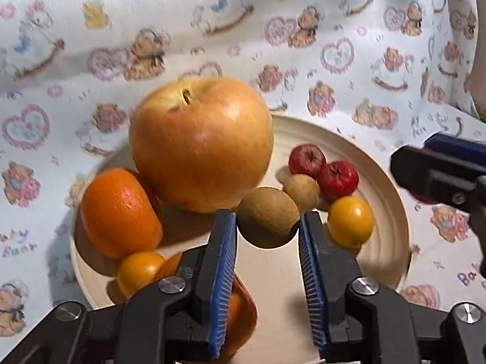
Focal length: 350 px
**Name the smaller of the two real objects: the small brownish-yellow round fruit at (266, 211) or the tan fruit at (201, 138).**
the small brownish-yellow round fruit

**Toward which side of the frame must the tan fruit at (201, 138) be moved to get to the plate at (279, 347)? Say left or right.**
right

**Starting at the small brownish-yellow round fruit at (266, 211) in the picture, would you move down or up to reach the tan fruit at (201, 138)?**
up

**What vertical direction in the picture is the plate at (279, 347) from the small brownish-yellow round fruit at (266, 211), up or down?**
down

